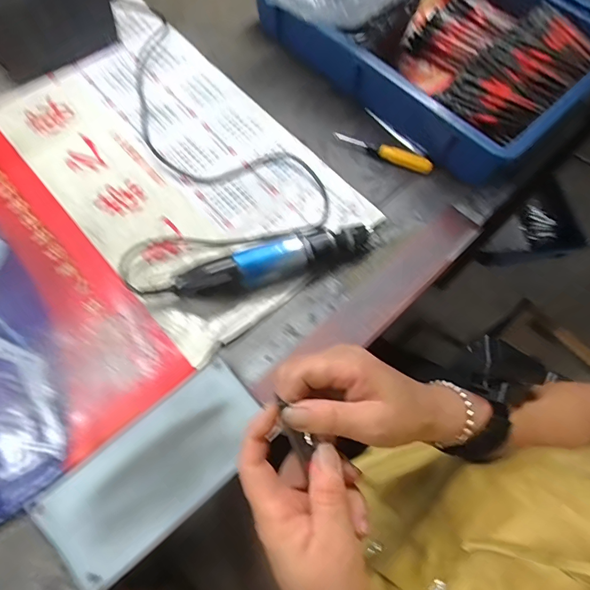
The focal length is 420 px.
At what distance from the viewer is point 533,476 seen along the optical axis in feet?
0.85

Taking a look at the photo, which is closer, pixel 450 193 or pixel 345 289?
pixel 345 289

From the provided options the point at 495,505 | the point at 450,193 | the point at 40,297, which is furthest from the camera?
the point at 450,193

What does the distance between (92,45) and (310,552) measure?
0.66 m

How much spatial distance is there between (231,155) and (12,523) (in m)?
0.44

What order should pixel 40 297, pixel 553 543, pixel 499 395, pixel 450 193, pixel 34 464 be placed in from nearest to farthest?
pixel 553 543
pixel 499 395
pixel 34 464
pixel 40 297
pixel 450 193

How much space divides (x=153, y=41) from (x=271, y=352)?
1.614ft

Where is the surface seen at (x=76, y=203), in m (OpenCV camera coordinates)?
(-0.257, -0.107, 0.487)

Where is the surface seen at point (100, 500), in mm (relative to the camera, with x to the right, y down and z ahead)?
(-167, 176, 356)

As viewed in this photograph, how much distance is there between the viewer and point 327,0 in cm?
46.8

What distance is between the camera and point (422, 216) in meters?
0.49

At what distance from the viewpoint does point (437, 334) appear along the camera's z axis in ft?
3.75

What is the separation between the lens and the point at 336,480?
0.26m

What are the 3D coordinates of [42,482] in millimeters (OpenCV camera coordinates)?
(-221, 164, 364)

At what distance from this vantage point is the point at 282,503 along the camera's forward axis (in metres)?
0.26

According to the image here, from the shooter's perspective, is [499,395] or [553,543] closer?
[553,543]

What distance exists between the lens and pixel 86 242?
18.29 inches

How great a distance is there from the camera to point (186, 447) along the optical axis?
0.38 meters

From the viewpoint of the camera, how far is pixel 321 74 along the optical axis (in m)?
0.58

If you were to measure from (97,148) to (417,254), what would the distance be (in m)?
0.41

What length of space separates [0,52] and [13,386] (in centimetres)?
41.8

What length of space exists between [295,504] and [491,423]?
0.528 feet

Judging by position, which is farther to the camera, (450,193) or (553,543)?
(450,193)
